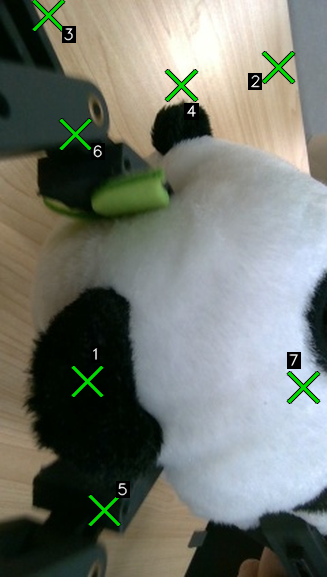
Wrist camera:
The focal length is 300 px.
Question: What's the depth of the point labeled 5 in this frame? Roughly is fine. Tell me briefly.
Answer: I'd say 6 centimeters.

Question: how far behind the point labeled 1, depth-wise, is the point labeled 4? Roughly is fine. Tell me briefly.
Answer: The gap is 15 centimeters.

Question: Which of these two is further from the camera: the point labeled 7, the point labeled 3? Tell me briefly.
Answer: It would be the point labeled 3.

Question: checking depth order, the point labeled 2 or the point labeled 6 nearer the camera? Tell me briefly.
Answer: The closer one is the point labeled 6.

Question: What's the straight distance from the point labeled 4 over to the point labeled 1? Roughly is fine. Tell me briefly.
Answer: Around 23 centimeters.

